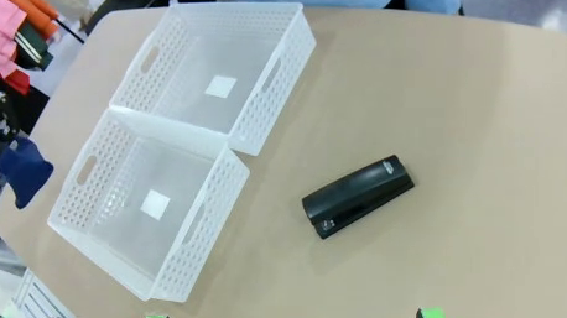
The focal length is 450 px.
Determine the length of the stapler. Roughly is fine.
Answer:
4 inches
